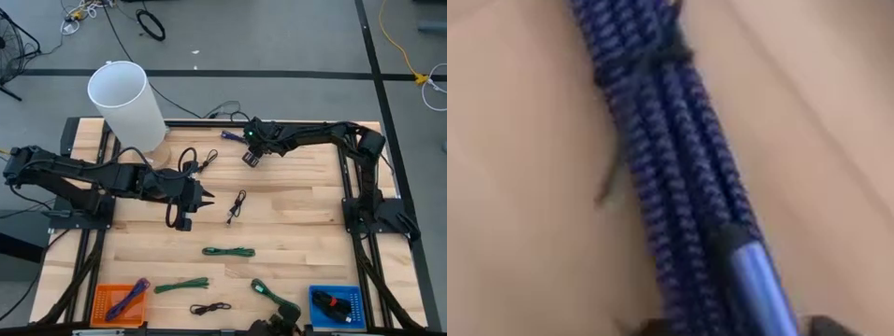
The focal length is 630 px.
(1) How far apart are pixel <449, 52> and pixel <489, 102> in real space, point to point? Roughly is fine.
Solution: 10 millimeters.
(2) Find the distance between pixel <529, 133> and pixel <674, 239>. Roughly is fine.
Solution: 30 millimeters.
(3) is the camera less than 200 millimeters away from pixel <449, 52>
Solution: Yes.
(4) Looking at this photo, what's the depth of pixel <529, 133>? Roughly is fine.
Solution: 107 millimeters.
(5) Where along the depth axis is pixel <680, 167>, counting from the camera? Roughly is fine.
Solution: 104 millimeters.
